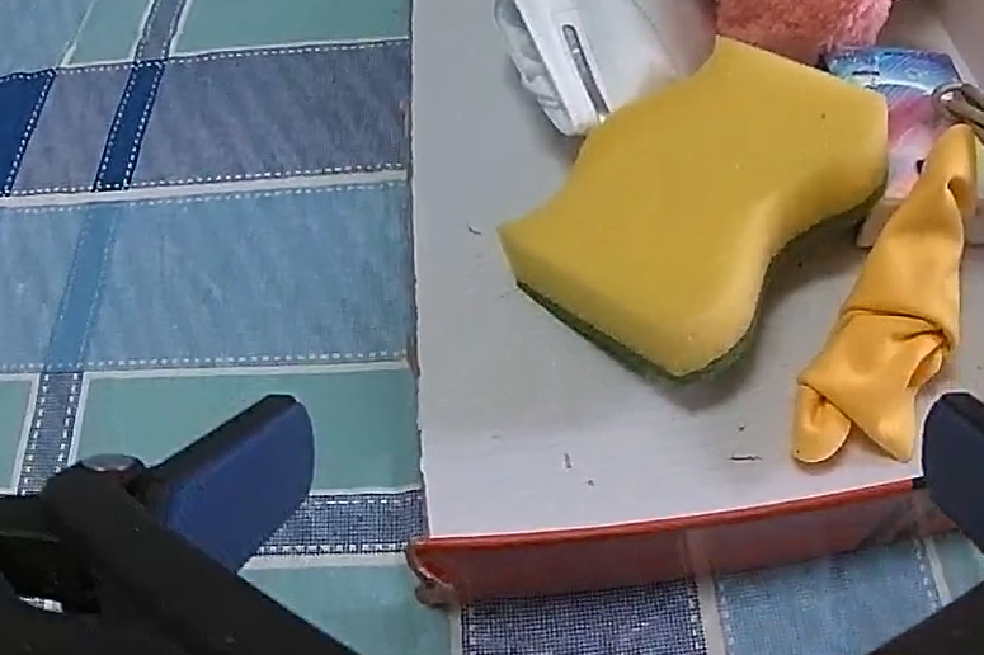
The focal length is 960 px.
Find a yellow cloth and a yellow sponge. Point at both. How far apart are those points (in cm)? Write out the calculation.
Yellow cloth: pixel (889, 343), depth: about 22.7 cm
Yellow sponge: pixel (684, 194), depth: about 23.4 cm
Difference in the image plane: about 6.2 cm
Depth difference = 23.4 - 22.7 = 0.7 cm
Straight-line distance = sqrt(difference in the image plane^2 + depth difference^2) = sqrt(6.2^2 + 0.7^2) = 6.2 cm
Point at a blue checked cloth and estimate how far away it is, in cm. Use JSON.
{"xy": [78, 188], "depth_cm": 27.4}
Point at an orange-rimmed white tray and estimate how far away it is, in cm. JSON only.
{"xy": [571, 470], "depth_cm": 22.1}
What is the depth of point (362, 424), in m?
0.228
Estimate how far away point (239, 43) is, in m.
0.326
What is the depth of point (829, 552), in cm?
20.7
